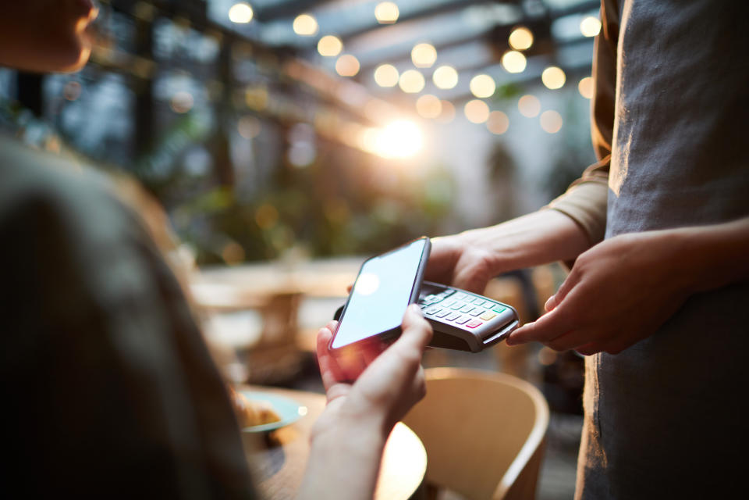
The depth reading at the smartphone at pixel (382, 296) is 50 centimeters.
